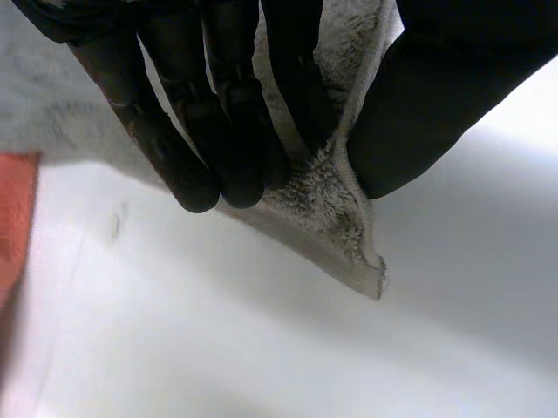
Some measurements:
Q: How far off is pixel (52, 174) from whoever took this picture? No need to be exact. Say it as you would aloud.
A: Twenty-five centimetres.
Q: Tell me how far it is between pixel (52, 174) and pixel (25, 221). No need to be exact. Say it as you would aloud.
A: Four centimetres.
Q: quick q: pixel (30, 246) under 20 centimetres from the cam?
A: Nope.
